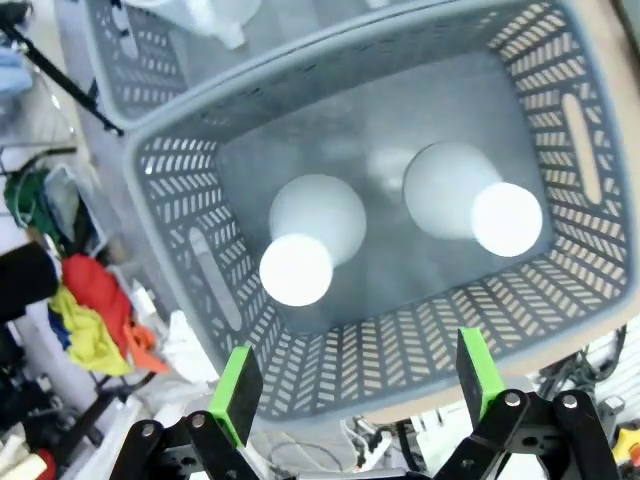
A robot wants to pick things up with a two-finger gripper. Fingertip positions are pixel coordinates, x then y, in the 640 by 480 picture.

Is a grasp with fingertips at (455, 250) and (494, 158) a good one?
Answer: Yes

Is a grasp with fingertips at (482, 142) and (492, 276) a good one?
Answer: Yes

